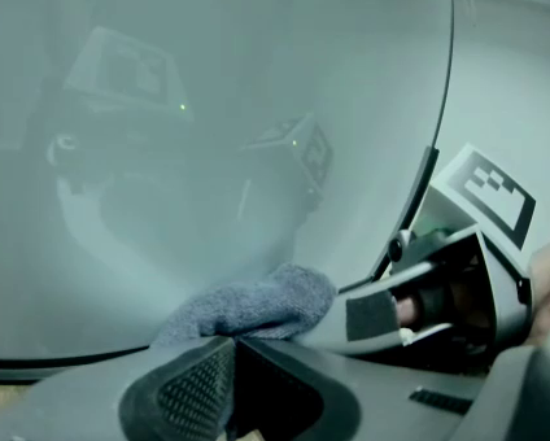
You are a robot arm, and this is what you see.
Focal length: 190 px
Can you tell if pixel 267,324 is more than 200 mm away from the camera?
A. Yes B. No
B
Can you tell if pixel 292,310 is more than 200 mm away from the camera?
A. Yes B. No
B
Can you tell if pixel 380,322 is more than 40 mm away from the camera?
A. Yes B. No
A
Can you tell if pixel 352,346 is more than 170 mm away from the camera?
A. Yes B. No
B
Can you tell if pixel 401,284 is more than 150 mm away from the camera?
A. No B. Yes
A
